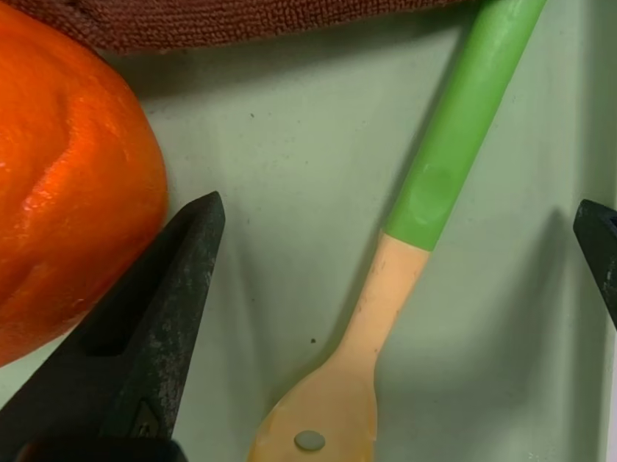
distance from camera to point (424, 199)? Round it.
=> Depth: 12 cm.
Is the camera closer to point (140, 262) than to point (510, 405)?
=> Yep
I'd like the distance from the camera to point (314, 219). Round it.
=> Looks like 14 cm.
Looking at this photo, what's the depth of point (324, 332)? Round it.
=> 15 cm or so.
